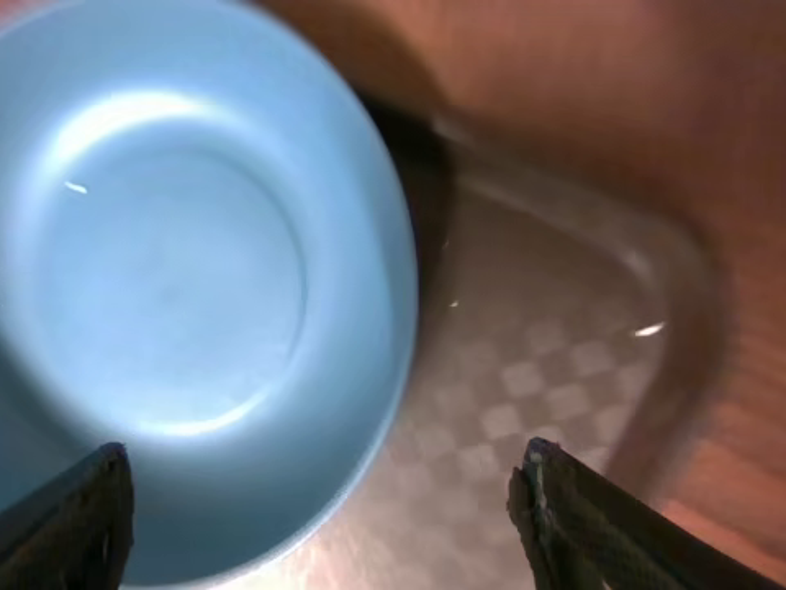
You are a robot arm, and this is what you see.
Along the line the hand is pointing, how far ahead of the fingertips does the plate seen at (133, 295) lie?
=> 129 millimeters
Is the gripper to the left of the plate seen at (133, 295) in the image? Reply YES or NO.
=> NO
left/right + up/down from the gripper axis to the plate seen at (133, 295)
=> 77 millimeters left and 22 millimeters down
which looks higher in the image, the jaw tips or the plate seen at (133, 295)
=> the plate seen at (133, 295)
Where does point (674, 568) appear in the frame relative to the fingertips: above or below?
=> below
